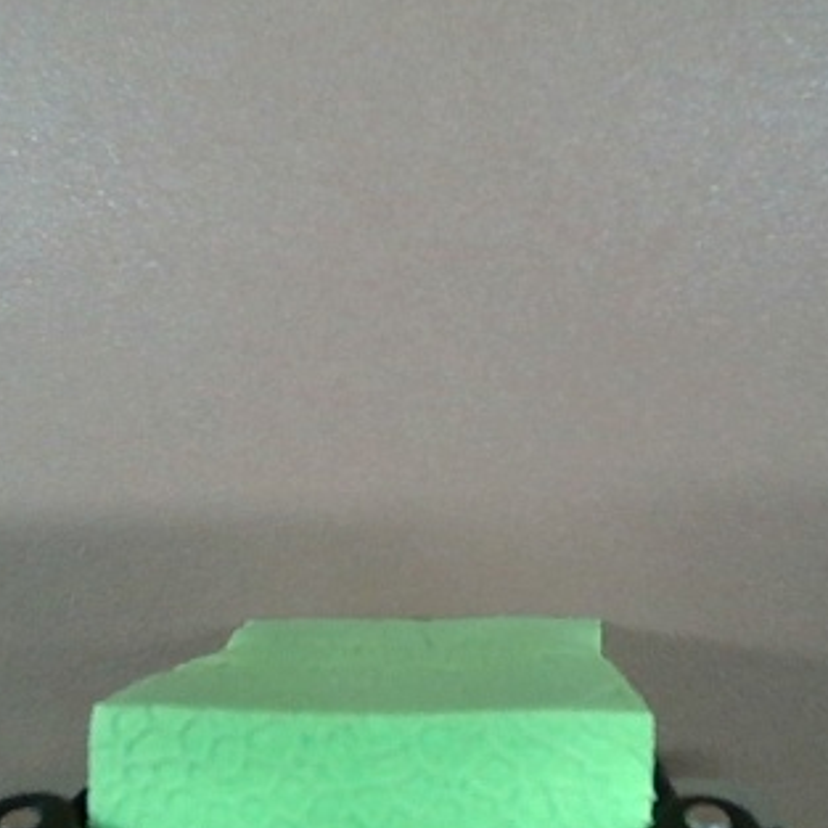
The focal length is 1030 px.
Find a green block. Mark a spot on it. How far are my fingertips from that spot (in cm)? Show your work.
Where the fingertips would meet: pixel (409, 753), depth ≈ 16.4 cm
Green block: pixel (339, 802), depth ≈ 10.5 cm
Forward = object depth − fingertip depth = 10.5 − 16.4 = -5.9 cm
Right of the fingertips ≈ -0.3 cm
Down from the fingertips ≈ -1.7 cm
Straight-line distance = √(forward² + right² + down²) = √((-5.9)² + (-0.3)² + (-1.7)²) = 6.1 cm
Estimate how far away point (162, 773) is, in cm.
10.6
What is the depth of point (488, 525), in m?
0.163
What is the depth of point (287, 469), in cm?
16.4
